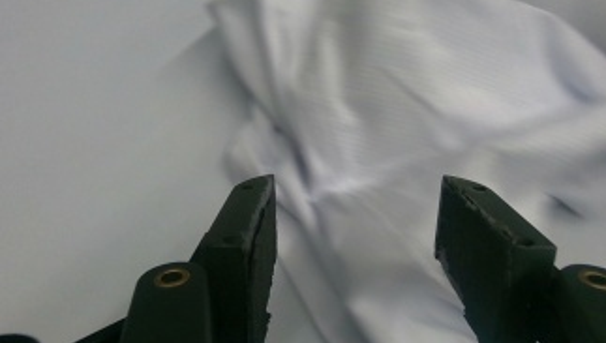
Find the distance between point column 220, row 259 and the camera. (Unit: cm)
7.3 cm or so.
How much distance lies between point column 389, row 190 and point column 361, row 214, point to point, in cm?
About 2.1 cm.
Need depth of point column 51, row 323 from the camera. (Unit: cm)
About 16.2 cm.
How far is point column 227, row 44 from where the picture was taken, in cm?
Depth: 23.5 cm.
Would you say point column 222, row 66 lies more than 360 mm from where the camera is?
no
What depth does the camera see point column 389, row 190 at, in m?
It's 0.198 m away.
